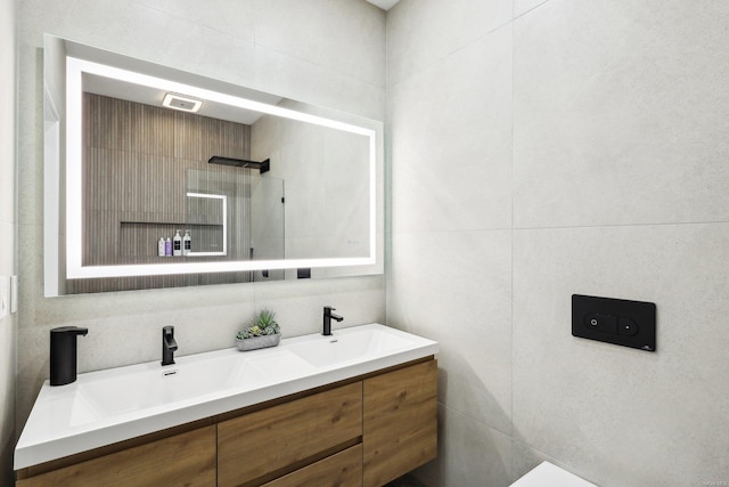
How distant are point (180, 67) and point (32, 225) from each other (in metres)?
0.80

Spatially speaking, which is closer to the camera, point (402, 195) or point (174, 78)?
point (174, 78)

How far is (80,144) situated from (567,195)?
1747mm

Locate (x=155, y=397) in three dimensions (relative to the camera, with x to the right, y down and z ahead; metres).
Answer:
(-0.74, 0.54, 1.26)

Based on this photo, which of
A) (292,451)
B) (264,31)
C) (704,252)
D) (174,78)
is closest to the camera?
(704,252)

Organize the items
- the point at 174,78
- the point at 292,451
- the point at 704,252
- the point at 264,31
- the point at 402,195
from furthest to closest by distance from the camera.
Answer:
the point at 402,195 > the point at 264,31 > the point at 174,78 > the point at 292,451 > the point at 704,252

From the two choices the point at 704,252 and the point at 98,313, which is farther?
the point at 98,313

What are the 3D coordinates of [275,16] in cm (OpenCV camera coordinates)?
(-43, -109, 172)

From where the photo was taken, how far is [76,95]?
49.7 inches

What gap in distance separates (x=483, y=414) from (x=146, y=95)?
1.93 meters

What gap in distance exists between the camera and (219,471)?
107 centimetres

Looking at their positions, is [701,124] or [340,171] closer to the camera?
[701,124]

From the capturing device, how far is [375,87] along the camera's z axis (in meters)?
2.10

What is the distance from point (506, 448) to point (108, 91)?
2101 mm

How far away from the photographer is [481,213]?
1.60 metres

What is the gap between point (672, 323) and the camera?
3.50 feet

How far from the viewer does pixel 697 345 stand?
1.02 metres

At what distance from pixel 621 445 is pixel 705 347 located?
0.42 m

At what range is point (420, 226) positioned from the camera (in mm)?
1912

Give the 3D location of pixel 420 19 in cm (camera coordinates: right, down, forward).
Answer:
(30, -118, 189)

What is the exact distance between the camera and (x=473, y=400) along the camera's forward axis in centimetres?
163

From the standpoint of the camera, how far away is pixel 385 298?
7.04ft

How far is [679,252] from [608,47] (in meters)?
0.70
